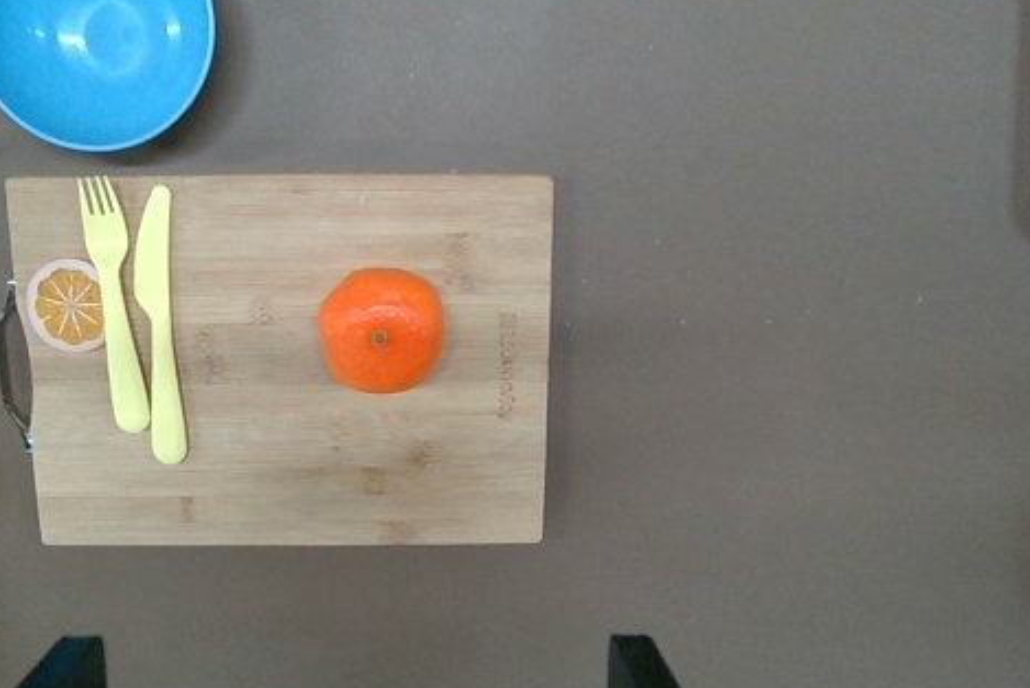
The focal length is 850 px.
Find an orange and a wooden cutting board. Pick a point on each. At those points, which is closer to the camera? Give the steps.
Orange: at (385, 317), depth ~ 46.8 cm
Wooden cutting board: at (301, 460), depth ~ 54.4 cm
Depths: 46.8 < 54.4
Closer: orange
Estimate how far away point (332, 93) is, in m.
0.510
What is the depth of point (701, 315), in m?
0.540
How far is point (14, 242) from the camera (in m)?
0.510
